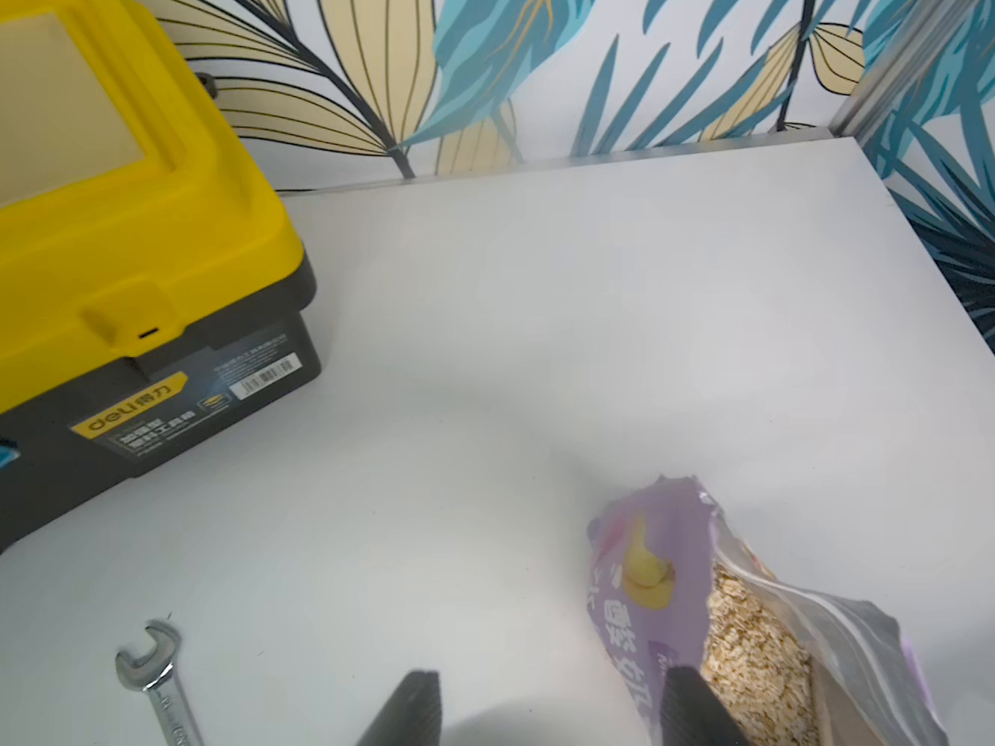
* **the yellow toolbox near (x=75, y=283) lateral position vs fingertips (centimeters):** left 18.4
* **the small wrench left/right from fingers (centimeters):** left 22.5
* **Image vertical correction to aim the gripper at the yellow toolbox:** up
